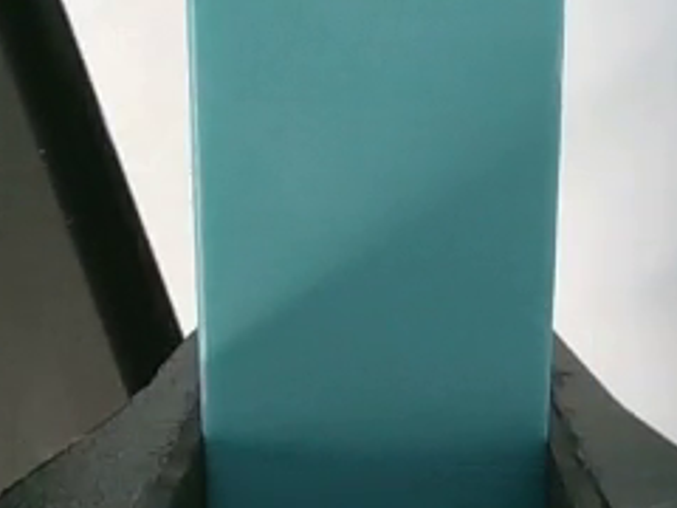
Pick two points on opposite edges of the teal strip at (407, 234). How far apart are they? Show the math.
Real size ≈ 3.6 cm
Edge pixels: (198, 234), (554, 234)
Size in pixels = 554 − 198 = 356 px
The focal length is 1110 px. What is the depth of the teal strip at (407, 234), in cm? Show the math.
Distance = focal length × real size ÷ size in pixels = 1110 × 3.6 ÷ 356 = 11.2 cm
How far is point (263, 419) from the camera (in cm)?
11.4
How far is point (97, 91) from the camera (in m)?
0.342
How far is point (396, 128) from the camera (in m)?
0.109
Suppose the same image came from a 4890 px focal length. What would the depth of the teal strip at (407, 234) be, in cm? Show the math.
Distance = focal length × real size ÷ size in pixels = 4890 × 3.6 ÷ 356 = 49.4 cm
